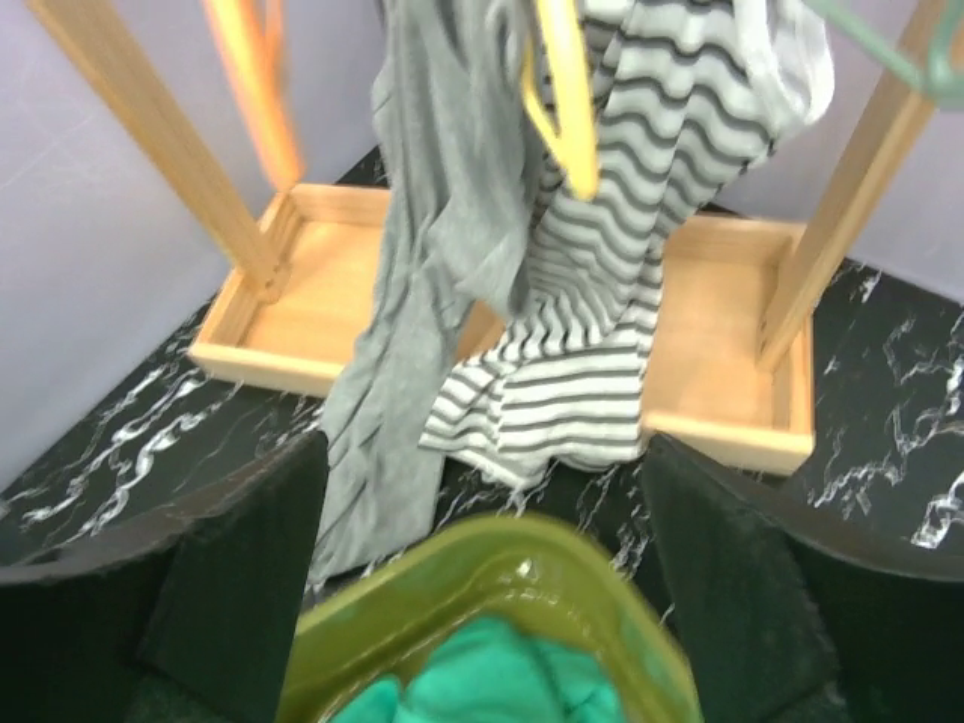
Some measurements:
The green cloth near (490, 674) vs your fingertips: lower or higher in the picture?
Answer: Lower
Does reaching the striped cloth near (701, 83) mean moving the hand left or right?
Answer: Right
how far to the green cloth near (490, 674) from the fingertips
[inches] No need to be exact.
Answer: 12 inches
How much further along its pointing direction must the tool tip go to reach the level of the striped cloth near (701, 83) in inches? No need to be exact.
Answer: 6 inches
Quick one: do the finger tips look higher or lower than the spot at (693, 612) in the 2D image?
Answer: Higher
